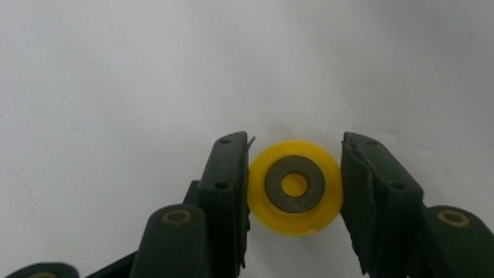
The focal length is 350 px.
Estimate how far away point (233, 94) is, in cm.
13.7
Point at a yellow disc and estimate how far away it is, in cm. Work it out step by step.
Location: (294, 223)
Endpoints: (294, 141), (294, 235)
Size in pixels = 235 - 141 = 94 px
True size ≈ 2.4 cm
Distance = focal length · true size / size in pixels = 350 · 2.4 / 94 = 8.9 cm
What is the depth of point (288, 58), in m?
0.14
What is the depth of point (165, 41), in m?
0.14
